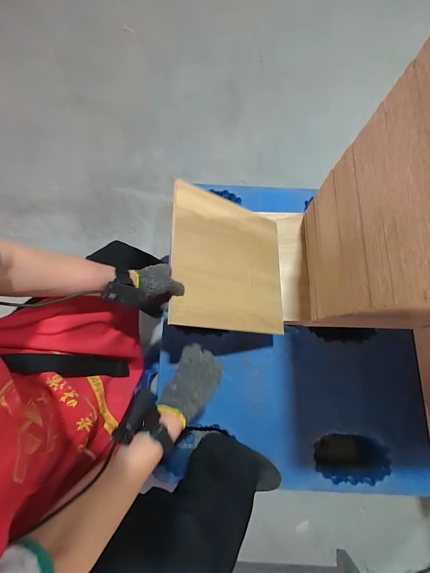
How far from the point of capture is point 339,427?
32.80 inches

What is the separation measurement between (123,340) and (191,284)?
0.193 meters

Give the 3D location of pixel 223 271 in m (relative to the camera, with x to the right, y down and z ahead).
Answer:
(0.023, -0.039, 0.706)

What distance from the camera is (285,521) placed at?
89.8 centimetres

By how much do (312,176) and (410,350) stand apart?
80.5cm

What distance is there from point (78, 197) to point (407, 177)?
1125mm

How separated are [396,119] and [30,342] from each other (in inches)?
28.19

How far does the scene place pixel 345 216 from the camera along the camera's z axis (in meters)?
0.635

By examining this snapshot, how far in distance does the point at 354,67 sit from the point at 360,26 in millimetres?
143

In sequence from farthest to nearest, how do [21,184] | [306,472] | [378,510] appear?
1. [21,184]
2. [378,510]
3. [306,472]

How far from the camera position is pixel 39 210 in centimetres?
114.5

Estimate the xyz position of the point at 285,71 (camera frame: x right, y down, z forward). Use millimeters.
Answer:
(298, -913, 1160)

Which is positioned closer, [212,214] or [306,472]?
[212,214]

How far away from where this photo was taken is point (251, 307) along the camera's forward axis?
29.06 inches

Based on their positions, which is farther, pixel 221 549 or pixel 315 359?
pixel 315 359

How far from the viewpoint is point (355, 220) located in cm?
58.5

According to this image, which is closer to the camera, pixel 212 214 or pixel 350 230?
pixel 350 230

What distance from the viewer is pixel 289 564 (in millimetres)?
847

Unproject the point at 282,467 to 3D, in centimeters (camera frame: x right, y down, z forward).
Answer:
(19.8, 53.4, 80.4)

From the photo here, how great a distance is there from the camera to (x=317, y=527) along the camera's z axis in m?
0.886

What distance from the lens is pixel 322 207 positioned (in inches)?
29.72

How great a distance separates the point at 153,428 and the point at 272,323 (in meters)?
0.447

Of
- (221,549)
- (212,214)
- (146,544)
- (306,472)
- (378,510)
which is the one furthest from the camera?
(378,510)
